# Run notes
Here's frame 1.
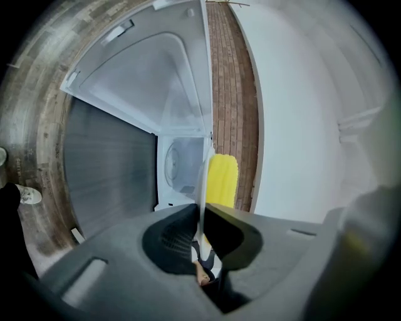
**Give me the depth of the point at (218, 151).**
The depth is 83.8 cm.

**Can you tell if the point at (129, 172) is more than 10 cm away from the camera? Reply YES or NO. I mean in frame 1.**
YES

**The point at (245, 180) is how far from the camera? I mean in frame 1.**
Approximately 82.8 cm.

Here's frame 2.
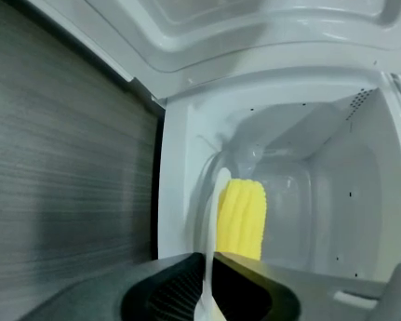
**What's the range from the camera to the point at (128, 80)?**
Somewhere near 11.4 cm.

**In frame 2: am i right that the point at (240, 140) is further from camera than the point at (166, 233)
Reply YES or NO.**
YES

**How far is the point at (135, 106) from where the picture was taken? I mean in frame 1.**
17.5 cm from the camera.

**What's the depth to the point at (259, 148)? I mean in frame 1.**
71.8 cm.

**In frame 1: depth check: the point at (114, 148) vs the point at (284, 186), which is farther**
It's the point at (284, 186).

